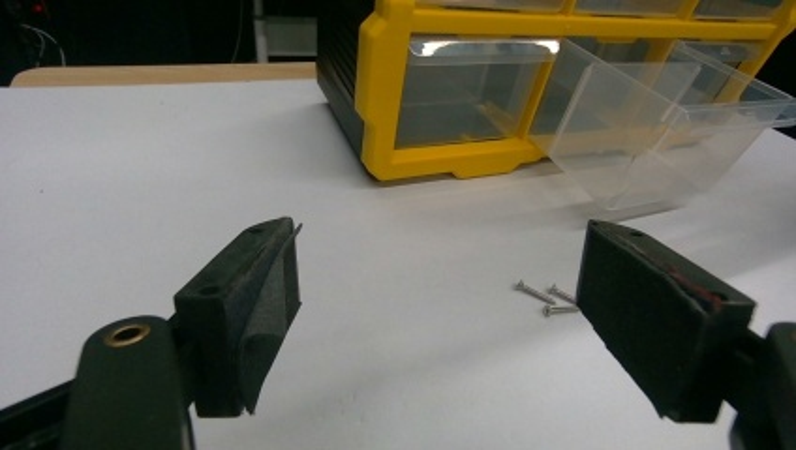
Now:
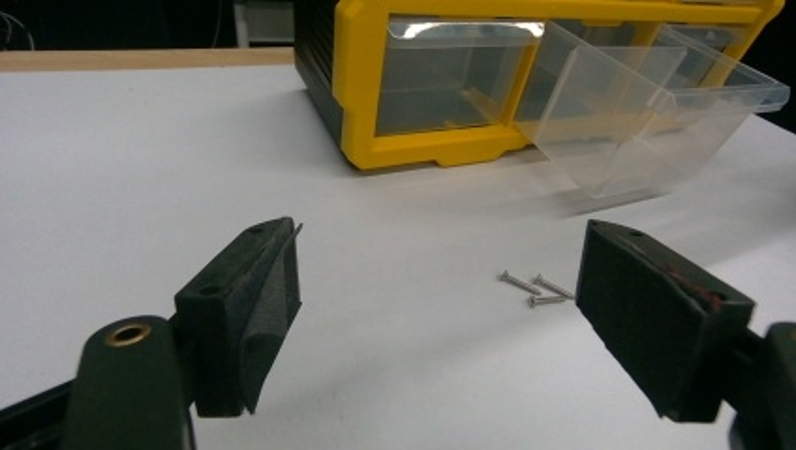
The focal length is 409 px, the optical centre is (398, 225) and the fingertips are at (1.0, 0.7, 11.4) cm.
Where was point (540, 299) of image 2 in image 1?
[555, 308]
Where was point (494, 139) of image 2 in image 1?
[510, 152]
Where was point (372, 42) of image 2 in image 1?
[394, 59]
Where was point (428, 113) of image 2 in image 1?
[446, 126]
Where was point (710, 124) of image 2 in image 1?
[725, 139]
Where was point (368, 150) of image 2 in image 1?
[388, 162]
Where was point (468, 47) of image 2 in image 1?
[485, 64]
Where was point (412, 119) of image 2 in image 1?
[430, 132]
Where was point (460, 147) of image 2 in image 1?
[476, 159]
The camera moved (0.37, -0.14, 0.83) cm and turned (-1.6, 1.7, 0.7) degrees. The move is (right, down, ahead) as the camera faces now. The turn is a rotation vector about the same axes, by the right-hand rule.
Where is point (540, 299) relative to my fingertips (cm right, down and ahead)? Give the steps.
Same point in image 1: (555, 308)
Lens distortion: small
With the camera's turn undone = (555, 308) rotated by (1.6, -1.7, -0.7) degrees = (541, 294)
Disparity in y = 294 - 299 = -5 px, too small to triangulate
Depth ~ 23.1 cm
Right of the camera = (x - centre x) * depth / focal length = (540 - 398) * 23.1 / 409 = 8.0 cm
Down from the camera = (y - centre y) * depth / focal length = (299 - 225) * 23.1 / 409 = 4.2 cm
From the fingertips = (right, down, depth) - fingertips = (8.0, 4.2, 23.1) - (1.0, 0.7, 11.4) = (7.0, 3.5, 11.7) cm
Would closing now pinch that exact spot? no
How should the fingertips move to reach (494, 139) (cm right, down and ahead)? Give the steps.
Same point in image 1: (510, 152)
Lens distortion: small
With the camera's turn undone = (510, 152) rotated by (1.6, -1.7, -0.7) degrees = (497, 139)
Disparity in x = 497 - 494 = 3 px, too small to triangulate
Depth ~ 31.6 cm
Right of the camera = (x - centre x) * depth / focal length = (494 - 398) * 31.6 / 409 = 7.4 cm
Down from the camera = (y - centre y) * depth / focal length = (139 - 225) * 31.6 / 409 = -6.6 cm
From the fingertips = (right, down, depth) - fingertips = (7.4, -6.6, 31.6) - (1.0, 0.7, 11.4) = (6.4, -7.3, 20.2) cm
Would closing now pinch that exact spot? no
